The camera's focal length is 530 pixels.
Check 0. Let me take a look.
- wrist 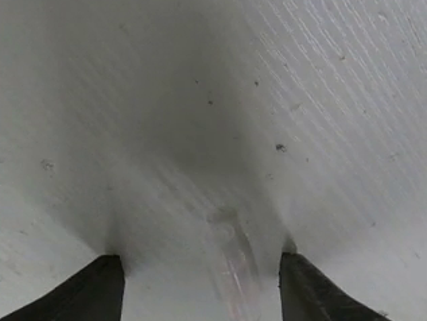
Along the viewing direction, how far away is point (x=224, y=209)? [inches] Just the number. 5.4
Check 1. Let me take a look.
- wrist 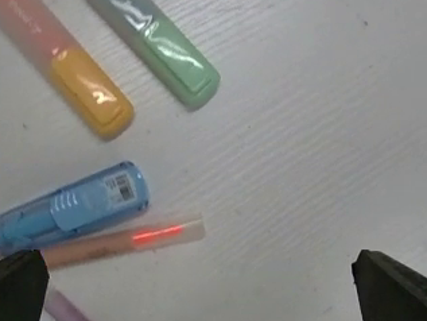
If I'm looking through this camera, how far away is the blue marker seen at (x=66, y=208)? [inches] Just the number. 10.5
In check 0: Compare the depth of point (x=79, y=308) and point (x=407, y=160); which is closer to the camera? point (x=79, y=308)
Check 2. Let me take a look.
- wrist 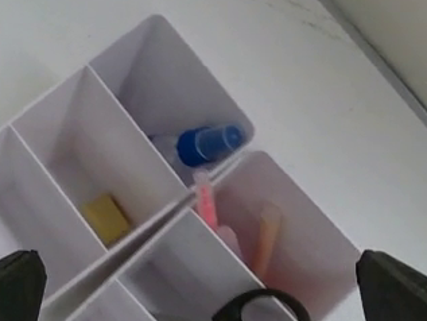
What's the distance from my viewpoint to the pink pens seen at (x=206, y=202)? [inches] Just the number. 11.3
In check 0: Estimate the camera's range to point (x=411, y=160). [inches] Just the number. 5.0
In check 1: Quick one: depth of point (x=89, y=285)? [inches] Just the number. 10.9
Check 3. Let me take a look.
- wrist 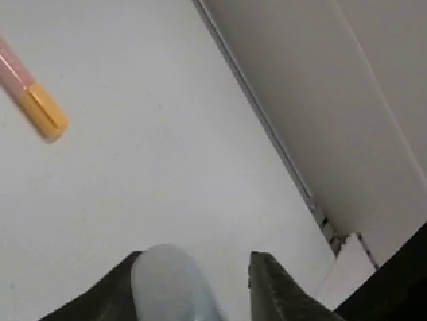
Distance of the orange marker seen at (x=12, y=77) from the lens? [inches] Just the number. 17.3
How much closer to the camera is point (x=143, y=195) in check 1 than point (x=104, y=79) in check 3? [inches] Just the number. 10.5
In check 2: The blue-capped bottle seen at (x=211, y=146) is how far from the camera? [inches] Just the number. 11.8
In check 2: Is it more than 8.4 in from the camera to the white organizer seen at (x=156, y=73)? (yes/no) yes
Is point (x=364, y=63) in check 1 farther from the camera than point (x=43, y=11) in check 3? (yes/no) no
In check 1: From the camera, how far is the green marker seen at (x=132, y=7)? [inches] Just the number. 10.8
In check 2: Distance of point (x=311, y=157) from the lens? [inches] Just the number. 18.5
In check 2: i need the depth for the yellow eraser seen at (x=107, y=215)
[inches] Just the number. 14.9
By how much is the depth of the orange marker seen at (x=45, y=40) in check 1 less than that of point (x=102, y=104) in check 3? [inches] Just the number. 10.0
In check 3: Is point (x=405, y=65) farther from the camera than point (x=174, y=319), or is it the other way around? point (x=405, y=65)
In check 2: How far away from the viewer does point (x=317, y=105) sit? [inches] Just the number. 19.5
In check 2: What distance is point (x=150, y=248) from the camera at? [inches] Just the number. 11.5
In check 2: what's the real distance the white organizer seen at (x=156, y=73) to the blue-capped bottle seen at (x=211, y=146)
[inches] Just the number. 2.6
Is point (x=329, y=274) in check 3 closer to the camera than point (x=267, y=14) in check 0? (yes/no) no
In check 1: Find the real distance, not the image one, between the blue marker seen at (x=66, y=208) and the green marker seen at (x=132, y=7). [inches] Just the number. 4.2
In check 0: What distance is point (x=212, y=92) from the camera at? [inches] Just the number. 4.6
